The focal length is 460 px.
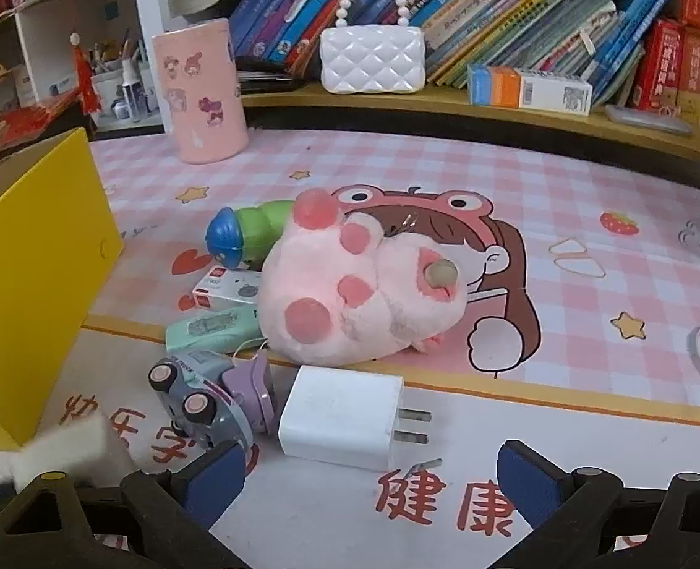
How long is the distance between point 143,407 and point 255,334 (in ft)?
0.25

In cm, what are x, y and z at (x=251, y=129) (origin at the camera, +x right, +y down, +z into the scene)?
(-12.9, -20.5, 57.6)

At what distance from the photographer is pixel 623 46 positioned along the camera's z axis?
436mm

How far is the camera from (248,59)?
598 mm

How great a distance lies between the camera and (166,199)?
0.44 m

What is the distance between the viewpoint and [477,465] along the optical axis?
19.6cm

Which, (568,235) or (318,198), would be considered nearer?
(318,198)

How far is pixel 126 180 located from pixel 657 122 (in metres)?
0.64

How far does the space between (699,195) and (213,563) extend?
0.56 m

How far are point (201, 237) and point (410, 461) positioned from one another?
0.845 ft

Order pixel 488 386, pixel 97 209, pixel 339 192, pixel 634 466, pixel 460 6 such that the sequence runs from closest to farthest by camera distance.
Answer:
pixel 634 466 → pixel 488 386 → pixel 97 209 → pixel 339 192 → pixel 460 6

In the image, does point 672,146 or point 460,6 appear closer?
point 672,146

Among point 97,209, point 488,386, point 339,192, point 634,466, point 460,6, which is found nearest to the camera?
point 634,466

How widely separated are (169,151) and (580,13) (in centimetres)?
53.7

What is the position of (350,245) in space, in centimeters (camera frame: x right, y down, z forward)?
(0.0, -1.9, 22.0)

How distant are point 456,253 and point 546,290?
0.233 feet

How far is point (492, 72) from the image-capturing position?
1.538 ft

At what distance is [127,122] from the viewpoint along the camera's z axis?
71.1cm

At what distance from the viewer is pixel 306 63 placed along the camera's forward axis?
568 millimetres

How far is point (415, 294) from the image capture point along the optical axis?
8.51 inches

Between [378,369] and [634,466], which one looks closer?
[634,466]

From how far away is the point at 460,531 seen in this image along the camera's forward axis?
17.1cm

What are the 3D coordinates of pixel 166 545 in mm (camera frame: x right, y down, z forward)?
(-29, 39, 59)
